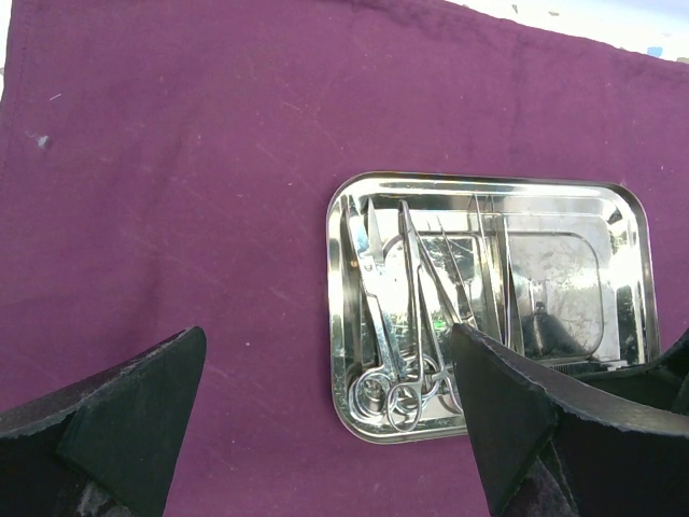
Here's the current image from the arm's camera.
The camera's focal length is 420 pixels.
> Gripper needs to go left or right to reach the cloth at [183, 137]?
That's left.
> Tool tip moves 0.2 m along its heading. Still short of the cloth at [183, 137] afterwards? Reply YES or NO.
NO
